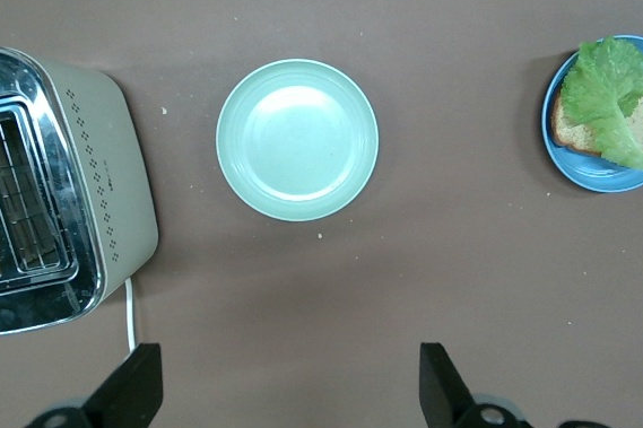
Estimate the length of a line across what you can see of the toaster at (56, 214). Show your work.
True size ≈ 23.8 cm
Endpoints: (56, 62), (56, 323)
Apparent size = 323 - 62 = 261 px
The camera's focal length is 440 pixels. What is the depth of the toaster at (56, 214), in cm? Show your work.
Distance from the camera = focal length · true size / apparent size = 440 · 23.8 / 261 = 40.1 cm
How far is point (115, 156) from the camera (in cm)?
46.2
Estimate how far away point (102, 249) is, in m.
0.40
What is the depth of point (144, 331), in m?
0.59
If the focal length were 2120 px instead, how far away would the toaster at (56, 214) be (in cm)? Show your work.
Distance from the camera = focal length · true size / apparent size = 2120 · 23.8 / 261 = 193.3 cm
